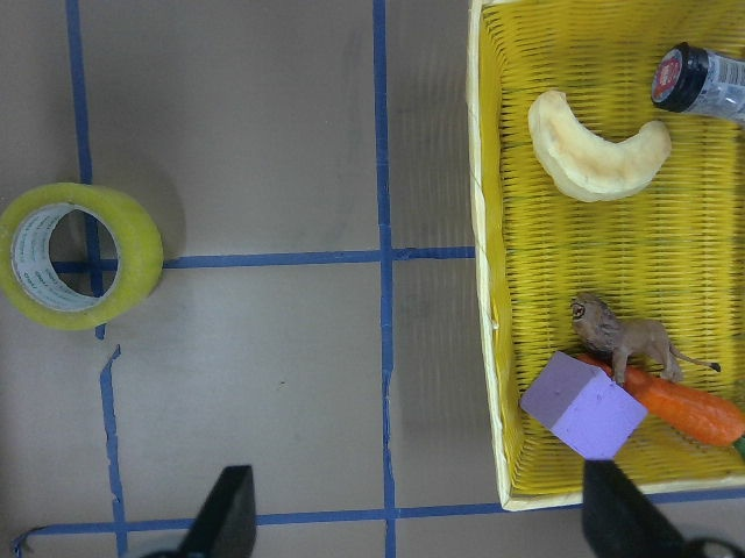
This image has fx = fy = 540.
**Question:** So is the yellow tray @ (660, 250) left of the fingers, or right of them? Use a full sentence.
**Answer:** With the gripper as reference, the yellow tray @ (660, 250) sits to the right.

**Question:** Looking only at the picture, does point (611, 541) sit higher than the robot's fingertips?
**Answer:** No.

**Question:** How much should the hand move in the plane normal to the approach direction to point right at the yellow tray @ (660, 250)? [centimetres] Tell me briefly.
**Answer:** Move 22.7 centimetres to the right and 5.2 centimetres up.

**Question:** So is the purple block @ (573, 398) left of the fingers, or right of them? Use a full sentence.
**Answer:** With the gripper as reference, the purple block @ (573, 398) sits to the right.

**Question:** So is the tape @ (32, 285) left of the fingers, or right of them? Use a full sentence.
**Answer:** With the gripper as reference, the tape @ (32, 285) sits to the left.

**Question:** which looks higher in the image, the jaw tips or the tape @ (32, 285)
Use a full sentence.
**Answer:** In the image, the tape @ (32, 285) appears higher than the jaw tips.

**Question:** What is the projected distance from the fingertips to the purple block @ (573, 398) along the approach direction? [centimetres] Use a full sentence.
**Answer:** Along the gripper's pointing direction, the purple block @ (573, 398) lies ahead of the fingertips by 24.4 centimetres.

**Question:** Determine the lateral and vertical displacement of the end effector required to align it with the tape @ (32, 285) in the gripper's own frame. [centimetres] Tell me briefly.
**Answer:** Move 27.6 centimetres to the left and 2.8 centimetres up.

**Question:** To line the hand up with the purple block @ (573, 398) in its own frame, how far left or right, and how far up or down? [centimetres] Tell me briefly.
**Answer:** Go 13.5 centimetres to the right and 5.6 centimetres down.

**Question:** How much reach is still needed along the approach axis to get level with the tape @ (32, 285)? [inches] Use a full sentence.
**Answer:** For the fingertips to be even with the tape @ (32, 285), the arm must advance 9.9 inches.

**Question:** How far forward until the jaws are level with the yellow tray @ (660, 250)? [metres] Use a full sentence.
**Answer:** In the pointing direction, the distance still to close between the jaws and the yellow tray @ (660, 250) is 0.307 metres.

